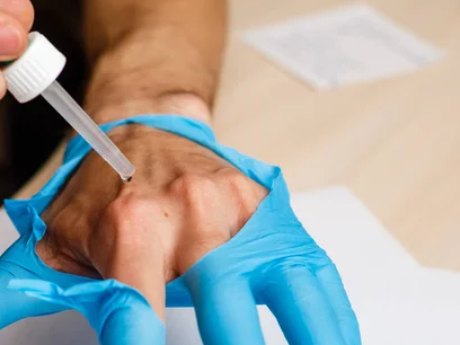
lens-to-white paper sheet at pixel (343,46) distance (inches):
26.1
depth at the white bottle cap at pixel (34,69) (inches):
14.6
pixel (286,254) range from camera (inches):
16.0
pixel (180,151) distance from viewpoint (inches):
18.5
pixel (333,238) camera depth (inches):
19.0
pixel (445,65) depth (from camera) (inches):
24.6
